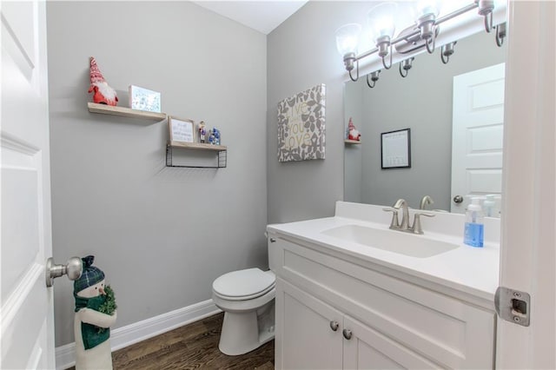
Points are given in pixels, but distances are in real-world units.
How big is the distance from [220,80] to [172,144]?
2.37 ft

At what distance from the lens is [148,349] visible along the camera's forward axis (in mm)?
1604

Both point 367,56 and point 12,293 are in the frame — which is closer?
point 12,293

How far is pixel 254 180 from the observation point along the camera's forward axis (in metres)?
2.25

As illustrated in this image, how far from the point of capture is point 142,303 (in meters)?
1.70

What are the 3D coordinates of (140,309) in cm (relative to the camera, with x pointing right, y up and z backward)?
(-97, -88, -169)

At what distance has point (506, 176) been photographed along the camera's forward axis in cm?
39

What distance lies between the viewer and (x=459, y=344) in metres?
0.64

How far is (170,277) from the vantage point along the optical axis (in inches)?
71.3

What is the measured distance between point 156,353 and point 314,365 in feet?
3.67

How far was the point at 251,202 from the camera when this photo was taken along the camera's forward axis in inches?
88.2

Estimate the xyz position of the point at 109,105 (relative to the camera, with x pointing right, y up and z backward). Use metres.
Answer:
(-1.02, 0.48, -1.45)

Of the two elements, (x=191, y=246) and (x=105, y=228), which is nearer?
(x=105, y=228)

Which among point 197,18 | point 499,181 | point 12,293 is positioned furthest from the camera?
point 197,18

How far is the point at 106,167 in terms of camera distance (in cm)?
156

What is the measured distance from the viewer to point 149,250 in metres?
1.73

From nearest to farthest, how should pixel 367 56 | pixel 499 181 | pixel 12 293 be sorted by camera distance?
1. pixel 12 293
2. pixel 499 181
3. pixel 367 56

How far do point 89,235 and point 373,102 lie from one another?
6.40 feet

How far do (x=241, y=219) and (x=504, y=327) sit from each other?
1914 mm

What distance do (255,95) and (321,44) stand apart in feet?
2.46

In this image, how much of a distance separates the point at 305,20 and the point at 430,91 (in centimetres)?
117

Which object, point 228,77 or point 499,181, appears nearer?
point 499,181

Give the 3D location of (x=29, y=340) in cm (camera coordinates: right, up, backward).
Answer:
(-41, -26, -40)
